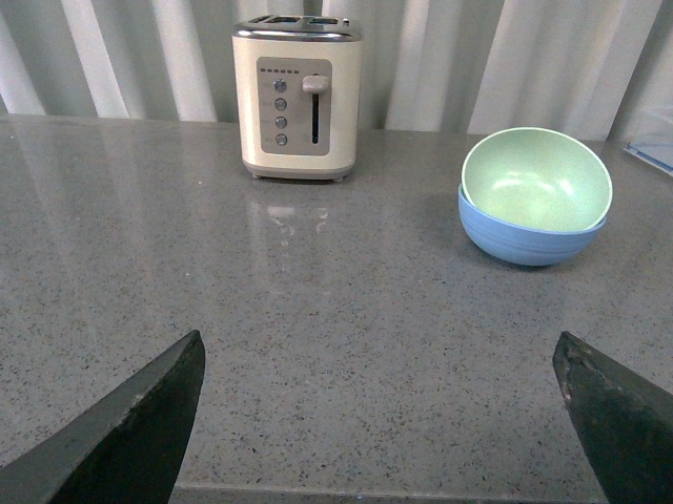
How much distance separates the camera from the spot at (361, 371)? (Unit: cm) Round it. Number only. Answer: 28
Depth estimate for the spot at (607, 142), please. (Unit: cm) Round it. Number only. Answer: 79
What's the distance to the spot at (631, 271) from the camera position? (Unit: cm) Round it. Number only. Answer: 40
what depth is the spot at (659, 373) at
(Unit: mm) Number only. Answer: 292
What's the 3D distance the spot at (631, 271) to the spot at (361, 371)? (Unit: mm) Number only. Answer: 303
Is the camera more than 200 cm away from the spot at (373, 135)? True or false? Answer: False.
